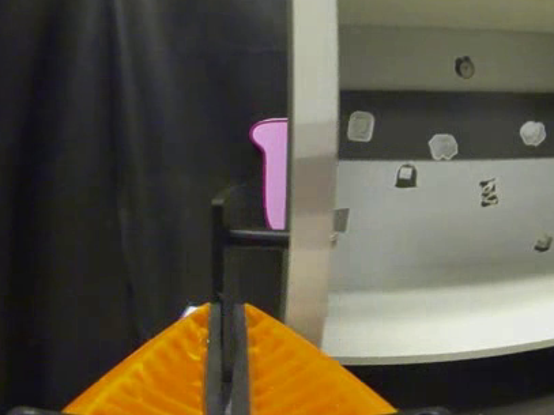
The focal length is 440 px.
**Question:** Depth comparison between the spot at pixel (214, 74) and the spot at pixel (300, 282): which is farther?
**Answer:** The spot at pixel (214, 74).

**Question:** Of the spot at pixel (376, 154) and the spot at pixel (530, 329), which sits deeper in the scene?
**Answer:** The spot at pixel (376, 154).

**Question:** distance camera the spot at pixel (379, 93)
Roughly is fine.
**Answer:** Approximately 638 millimeters.

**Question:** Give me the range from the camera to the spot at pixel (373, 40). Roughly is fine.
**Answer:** Approximately 609 millimeters.

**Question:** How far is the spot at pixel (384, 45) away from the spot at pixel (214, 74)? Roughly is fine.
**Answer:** Approximately 329 millimeters.

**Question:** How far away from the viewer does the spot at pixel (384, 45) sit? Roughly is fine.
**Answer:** Approximately 610 millimeters.

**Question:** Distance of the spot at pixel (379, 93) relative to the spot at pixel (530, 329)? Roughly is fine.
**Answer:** Approximately 452 millimeters.

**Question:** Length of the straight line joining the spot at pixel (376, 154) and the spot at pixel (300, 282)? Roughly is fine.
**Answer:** Approximately 538 millimeters.

